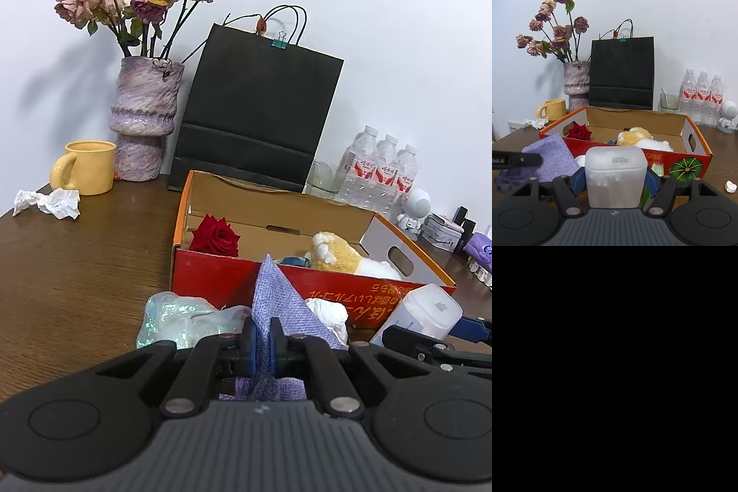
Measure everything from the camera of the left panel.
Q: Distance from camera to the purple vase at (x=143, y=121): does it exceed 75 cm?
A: No
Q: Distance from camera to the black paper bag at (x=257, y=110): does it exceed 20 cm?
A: Yes
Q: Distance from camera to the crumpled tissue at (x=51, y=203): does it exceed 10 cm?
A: Yes
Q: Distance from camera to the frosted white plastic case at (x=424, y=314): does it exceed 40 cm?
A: No
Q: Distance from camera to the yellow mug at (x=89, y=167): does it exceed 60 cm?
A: No
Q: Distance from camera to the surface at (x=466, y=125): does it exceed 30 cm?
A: Yes
